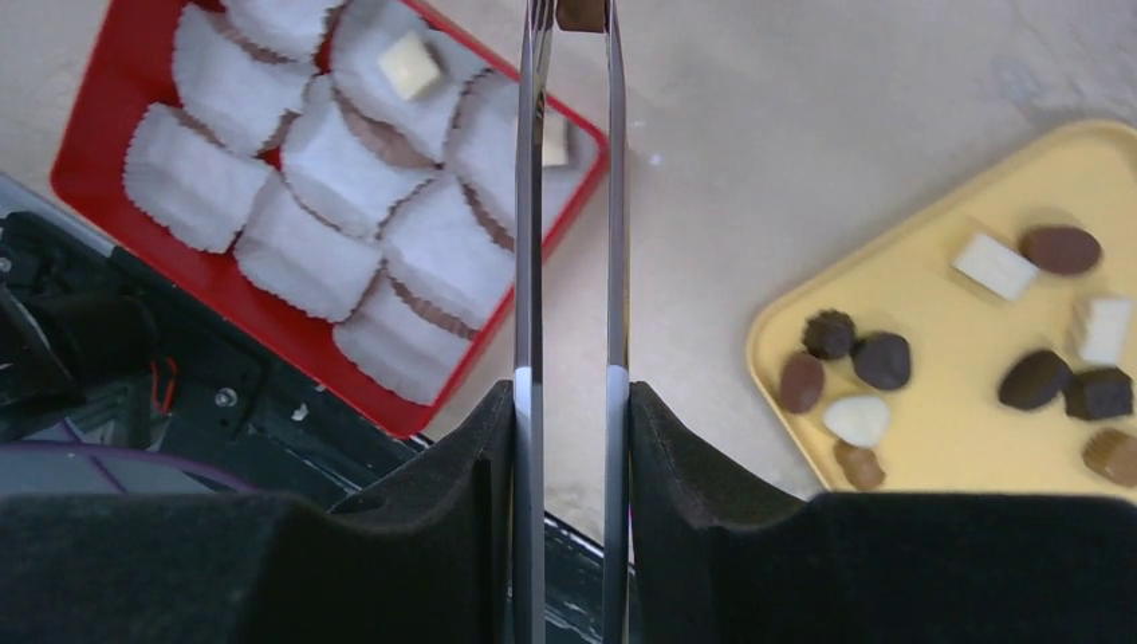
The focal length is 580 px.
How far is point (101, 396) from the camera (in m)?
0.394
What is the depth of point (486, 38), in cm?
32.3
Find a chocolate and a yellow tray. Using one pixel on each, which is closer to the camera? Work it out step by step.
Chocolate: pixel (1035, 379), depth ≈ 30.6 cm
Yellow tray: pixel (972, 446), depth ≈ 33.9 cm
Compare the depths: 30.6 < 33.9
Answer: chocolate
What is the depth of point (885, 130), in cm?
30.6
